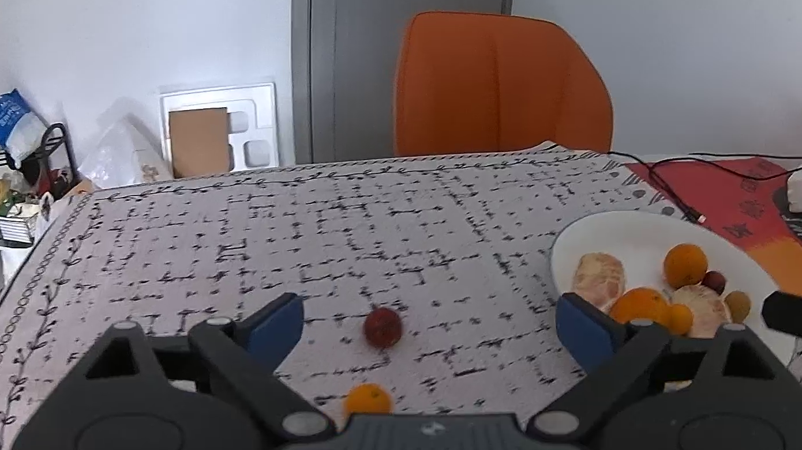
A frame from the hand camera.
[request] Which vertical edge of the frame is the closest one to the white plate @ 639,239, right or left?
[reply] right
[request] Would the small orange @ 684,263 have to move rightward in the image to sit directly above or below the red fruit @ 383,322?
[reply] no
[request] If you average the pixel positions of the small orange @ 684,263 and the red fruit @ 383,322, is the result to the left or right of the small orange @ 684,263?
[reply] left
